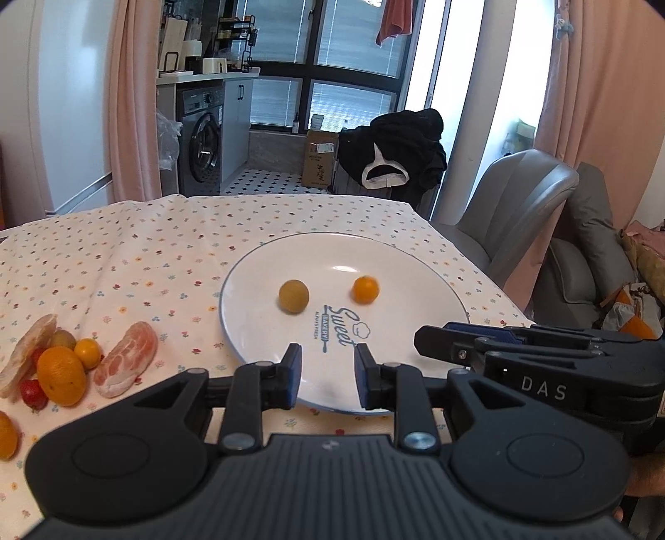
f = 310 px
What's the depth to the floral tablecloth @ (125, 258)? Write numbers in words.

Twenty-nine centimetres

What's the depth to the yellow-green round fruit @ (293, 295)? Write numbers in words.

Twenty-six centimetres

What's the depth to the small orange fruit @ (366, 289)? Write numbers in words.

Twenty-eight centimetres

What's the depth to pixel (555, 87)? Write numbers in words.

Seventy-two centimetres

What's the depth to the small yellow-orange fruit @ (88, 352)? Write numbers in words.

Eighteen centimetres

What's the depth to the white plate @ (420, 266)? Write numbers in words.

Thirty-one centimetres

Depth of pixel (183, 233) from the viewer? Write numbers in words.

Thirty-six centimetres

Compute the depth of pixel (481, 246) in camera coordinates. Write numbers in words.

One hundred twelve centimetres

